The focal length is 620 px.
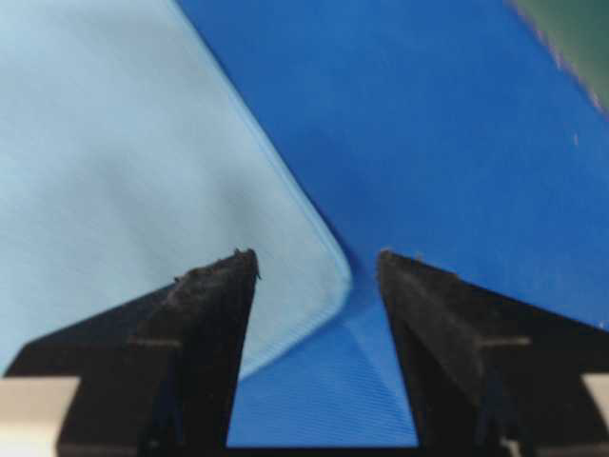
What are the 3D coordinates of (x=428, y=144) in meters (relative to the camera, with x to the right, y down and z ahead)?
(0.062, -0.045, 0.299)

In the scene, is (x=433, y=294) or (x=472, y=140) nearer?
(x=433, y=294)

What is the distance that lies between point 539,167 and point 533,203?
0.02 metres

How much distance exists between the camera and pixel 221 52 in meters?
0.32

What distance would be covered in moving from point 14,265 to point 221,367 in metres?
0.20

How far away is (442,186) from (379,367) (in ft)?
0.30

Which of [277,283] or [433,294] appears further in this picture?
[277,283]

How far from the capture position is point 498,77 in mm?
309

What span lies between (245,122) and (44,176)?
0.10 meters

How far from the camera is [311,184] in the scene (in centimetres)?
29.4

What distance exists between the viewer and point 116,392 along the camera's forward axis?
7.8 centimetres

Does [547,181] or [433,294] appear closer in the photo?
[433,294]

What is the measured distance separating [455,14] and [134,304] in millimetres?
271

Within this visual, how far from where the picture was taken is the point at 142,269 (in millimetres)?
282

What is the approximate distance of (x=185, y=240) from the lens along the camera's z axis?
28.7 cm

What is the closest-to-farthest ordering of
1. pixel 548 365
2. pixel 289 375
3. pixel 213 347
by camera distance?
1. pixel 548 365
2. pixel 213 347
3. pixel 289 375

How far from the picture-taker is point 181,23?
323 mm

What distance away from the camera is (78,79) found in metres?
0.31

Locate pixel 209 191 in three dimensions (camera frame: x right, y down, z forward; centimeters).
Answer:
(-4.3, -2.2, 29.4)

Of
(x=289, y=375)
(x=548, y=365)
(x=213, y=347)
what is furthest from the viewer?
(x=289, y=375)

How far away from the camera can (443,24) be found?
319mm

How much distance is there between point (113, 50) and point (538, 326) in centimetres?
27.9

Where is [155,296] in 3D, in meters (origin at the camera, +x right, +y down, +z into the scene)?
(-0.026, 0.011, 0.111)
